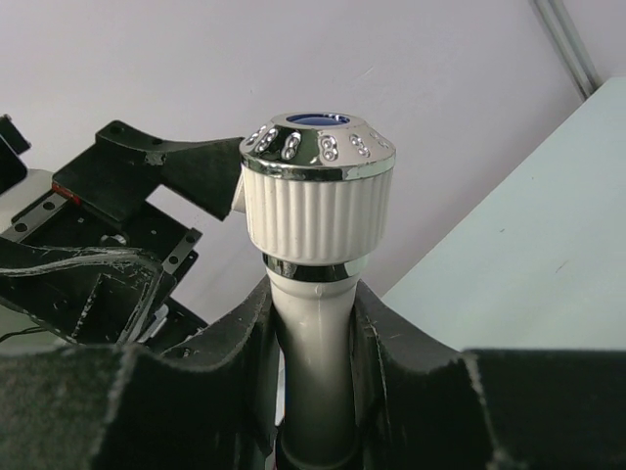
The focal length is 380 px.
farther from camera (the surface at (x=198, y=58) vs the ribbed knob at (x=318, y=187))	surface at (x=198, y=58)
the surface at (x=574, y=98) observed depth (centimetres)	79
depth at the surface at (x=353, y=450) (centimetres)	11
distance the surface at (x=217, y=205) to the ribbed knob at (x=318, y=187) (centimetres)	18
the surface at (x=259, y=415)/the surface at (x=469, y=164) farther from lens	surface at (x=469, y=164)
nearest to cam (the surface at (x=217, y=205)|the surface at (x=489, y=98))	surface at (x=217, y=205)
